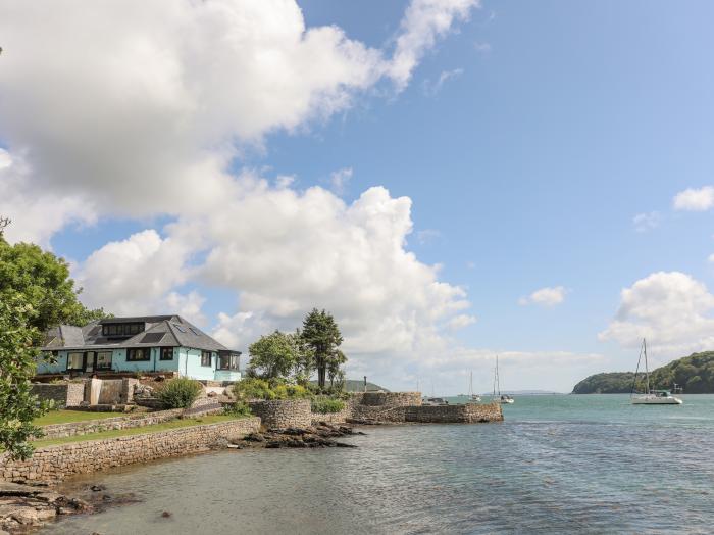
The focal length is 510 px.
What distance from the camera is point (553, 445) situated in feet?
166

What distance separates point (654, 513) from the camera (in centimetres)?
2295

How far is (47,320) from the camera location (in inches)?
1961

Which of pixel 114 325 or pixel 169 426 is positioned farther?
pixel 114 325

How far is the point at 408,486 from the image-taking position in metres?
28.0

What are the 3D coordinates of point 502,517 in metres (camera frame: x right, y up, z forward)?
(6.17, -10.59, 21.73)

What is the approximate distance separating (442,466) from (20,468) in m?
24.9

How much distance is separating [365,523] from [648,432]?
56583 mm

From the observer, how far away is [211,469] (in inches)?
1239

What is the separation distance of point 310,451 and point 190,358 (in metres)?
24.3

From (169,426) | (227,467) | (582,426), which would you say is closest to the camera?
(227,467)

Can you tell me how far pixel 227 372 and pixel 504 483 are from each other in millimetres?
45272

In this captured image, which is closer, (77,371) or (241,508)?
(241,508)

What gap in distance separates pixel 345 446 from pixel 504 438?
20.5 m

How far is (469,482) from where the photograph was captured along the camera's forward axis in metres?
29.5

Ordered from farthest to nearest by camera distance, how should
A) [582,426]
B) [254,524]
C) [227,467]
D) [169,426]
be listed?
1. [582,426]
2. [169,426]
3. [227,467]
4. [254,524]

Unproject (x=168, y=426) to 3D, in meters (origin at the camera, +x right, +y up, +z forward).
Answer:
(-14.14, -11.92, 38.47)

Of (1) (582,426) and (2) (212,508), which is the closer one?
(2) (212,508)

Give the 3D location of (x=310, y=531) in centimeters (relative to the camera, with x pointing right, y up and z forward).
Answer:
(-172, -980, 1902)

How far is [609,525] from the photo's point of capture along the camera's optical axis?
820 inches

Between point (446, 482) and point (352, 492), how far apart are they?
6.30 meters

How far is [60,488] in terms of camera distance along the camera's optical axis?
24578 mm

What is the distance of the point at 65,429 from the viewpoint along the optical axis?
103 ft
